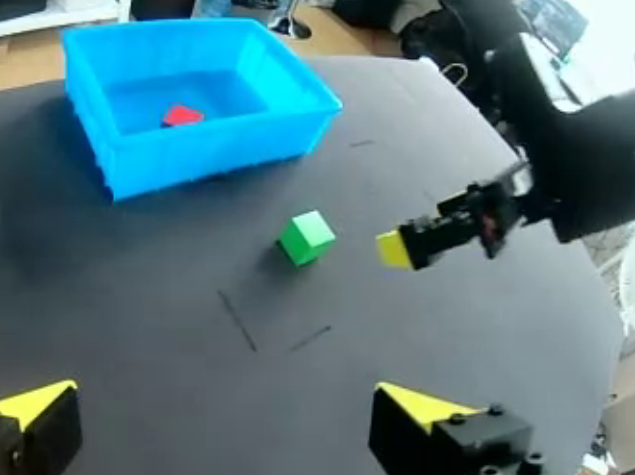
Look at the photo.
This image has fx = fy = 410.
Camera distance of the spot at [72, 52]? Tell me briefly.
I'd estimate 0.269 meters.
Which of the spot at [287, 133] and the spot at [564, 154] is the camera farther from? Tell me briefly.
Probably the spot at [287, 133].
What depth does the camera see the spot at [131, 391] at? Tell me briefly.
It's about 0.221 meters away.
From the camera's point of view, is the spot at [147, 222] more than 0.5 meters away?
No.
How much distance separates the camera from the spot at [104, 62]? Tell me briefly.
The camera is 0.331 meters from the spot at [104, 62].
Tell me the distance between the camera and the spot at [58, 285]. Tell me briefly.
Roughly 0.235 meters.
